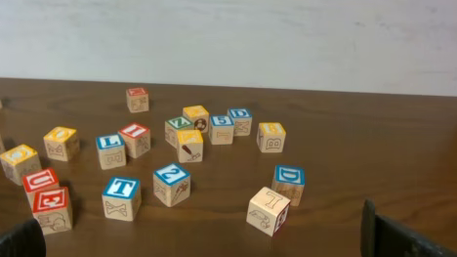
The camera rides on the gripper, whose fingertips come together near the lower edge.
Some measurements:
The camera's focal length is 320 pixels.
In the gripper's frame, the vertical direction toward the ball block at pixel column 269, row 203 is down.
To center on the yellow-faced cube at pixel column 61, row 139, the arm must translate left.
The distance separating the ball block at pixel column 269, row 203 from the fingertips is 22.4 cm.
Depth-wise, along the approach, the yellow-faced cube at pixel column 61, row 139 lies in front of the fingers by 27.4 cm.
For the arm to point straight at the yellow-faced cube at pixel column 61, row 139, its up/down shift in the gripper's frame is 9.6 cm down.
